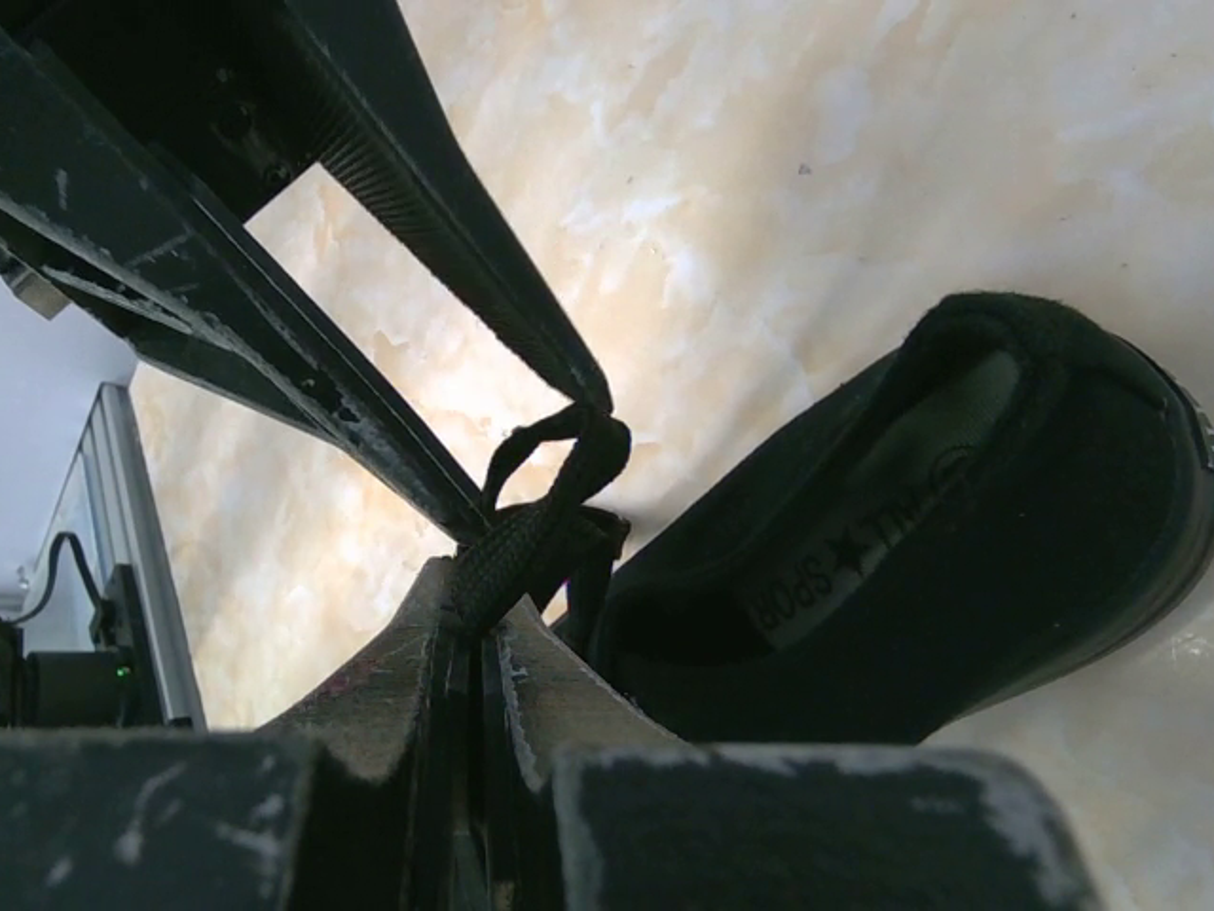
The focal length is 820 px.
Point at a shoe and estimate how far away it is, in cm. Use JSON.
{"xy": [949, 539], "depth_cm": 12.1}
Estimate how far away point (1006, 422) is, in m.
0.109
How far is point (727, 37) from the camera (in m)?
0.244
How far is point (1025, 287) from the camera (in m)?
0.173
